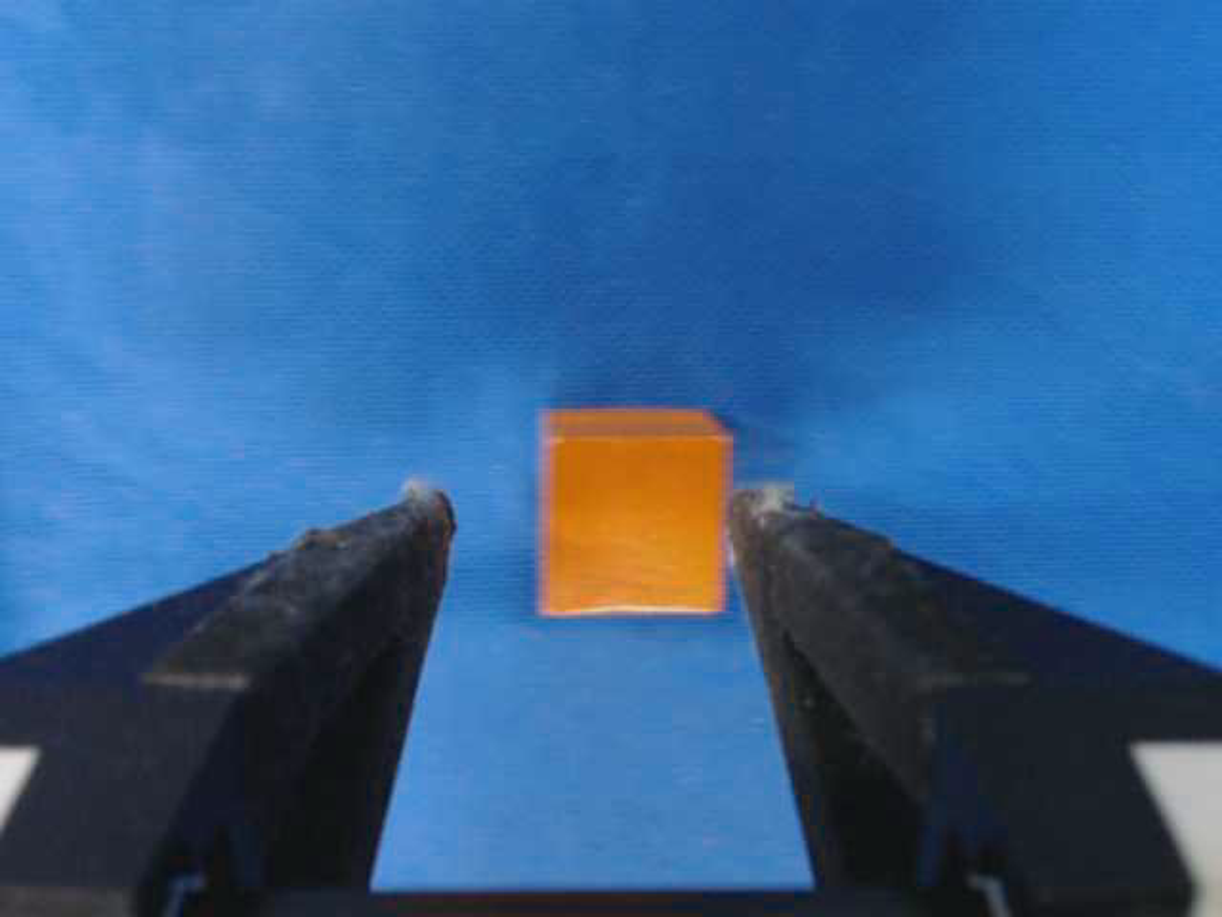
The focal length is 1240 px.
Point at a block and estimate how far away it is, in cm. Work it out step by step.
Position in the image: (631, 511)
Endpoints: (635, 407), (635, 614)
Apparent span = 614 - 407 = 207 px
True span ≈ 3.1 cm
Distance = focal length · true span / apparent span = 1240 · 3.1 / 207 = 18.6 cm
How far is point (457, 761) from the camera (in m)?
0.201
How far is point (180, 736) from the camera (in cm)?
8.4
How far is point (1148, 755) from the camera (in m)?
0.081
